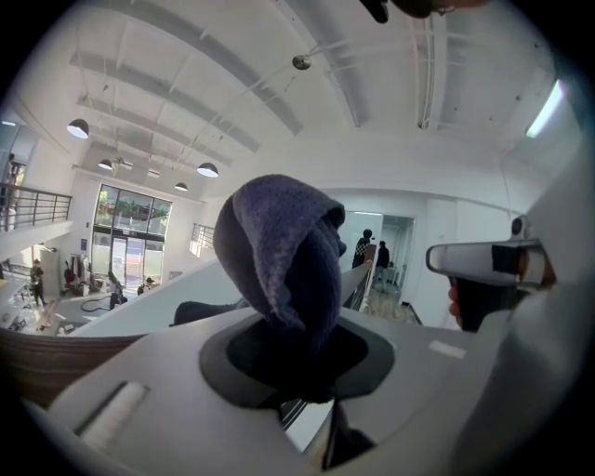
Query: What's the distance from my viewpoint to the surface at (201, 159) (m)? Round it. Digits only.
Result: 4.00
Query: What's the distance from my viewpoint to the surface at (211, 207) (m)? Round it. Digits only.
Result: 5.03
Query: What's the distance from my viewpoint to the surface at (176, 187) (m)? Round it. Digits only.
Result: 3.91
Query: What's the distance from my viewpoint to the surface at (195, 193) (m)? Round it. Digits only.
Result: 5.32
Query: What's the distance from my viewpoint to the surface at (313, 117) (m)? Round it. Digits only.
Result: 2.39
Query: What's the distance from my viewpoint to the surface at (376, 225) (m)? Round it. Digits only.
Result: 3.48
